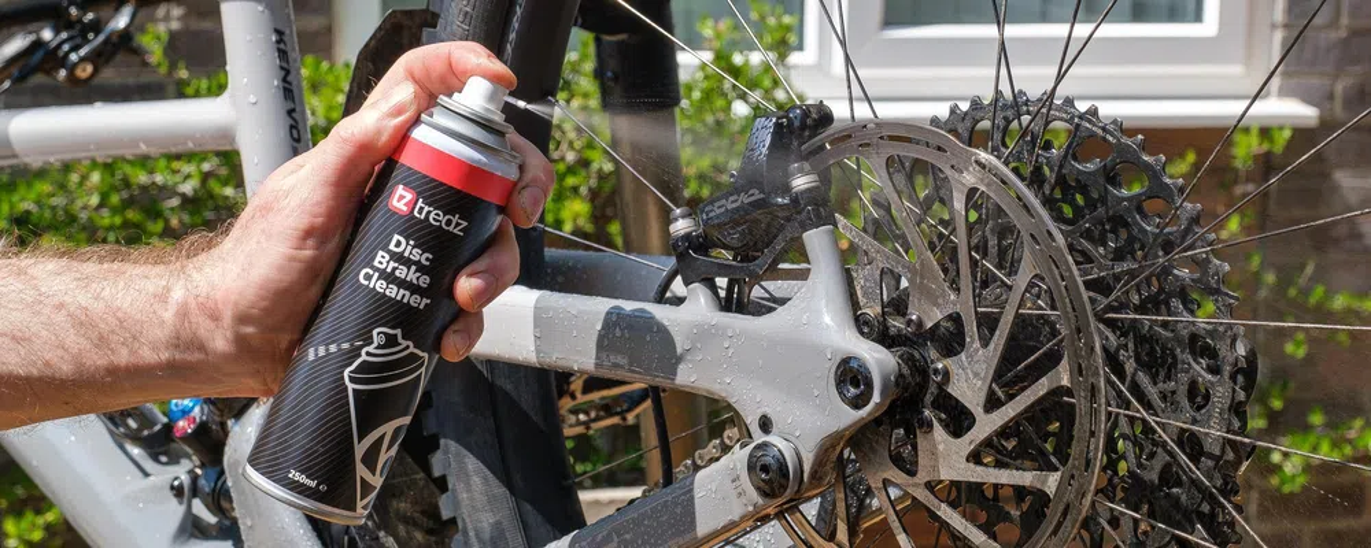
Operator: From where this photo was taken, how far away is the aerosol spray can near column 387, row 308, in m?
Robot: It's about 0.864 metres away.
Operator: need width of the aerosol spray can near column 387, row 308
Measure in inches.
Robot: roughly 2.0 inches
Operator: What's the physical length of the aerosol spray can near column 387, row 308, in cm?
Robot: Around 19.0 centimetres, longest side.
